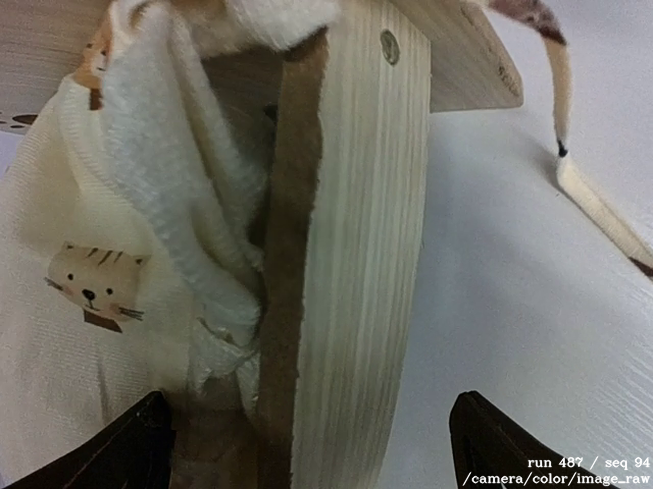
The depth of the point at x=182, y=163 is 6 centimeters.
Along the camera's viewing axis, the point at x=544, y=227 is 14 centimeters out.
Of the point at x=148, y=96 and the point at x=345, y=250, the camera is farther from the point at x=345, y=250.
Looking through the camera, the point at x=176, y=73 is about 6 centimeters away.
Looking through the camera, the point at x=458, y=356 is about 16 centimeters away.
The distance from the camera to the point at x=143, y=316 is 9 centimeters.
